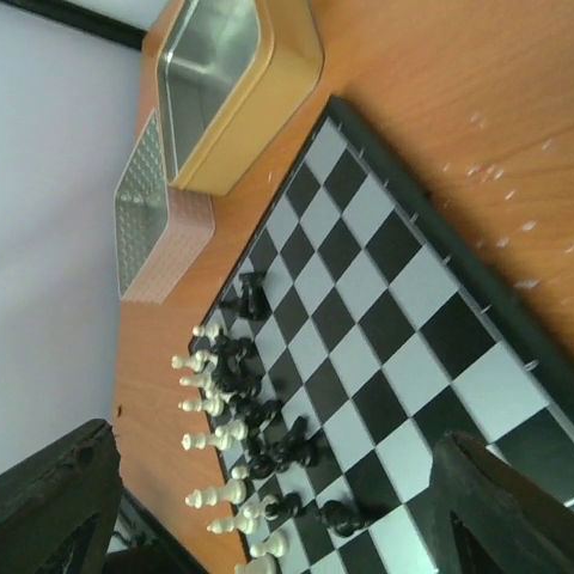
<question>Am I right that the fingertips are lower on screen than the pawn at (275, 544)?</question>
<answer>No.</answer>
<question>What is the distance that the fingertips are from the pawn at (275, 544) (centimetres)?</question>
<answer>About 26.1 centimeters.</answer>
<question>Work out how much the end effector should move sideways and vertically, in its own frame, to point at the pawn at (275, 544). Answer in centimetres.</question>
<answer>Left 0.2 centimeters, down 22.8 centimeters.</answer>
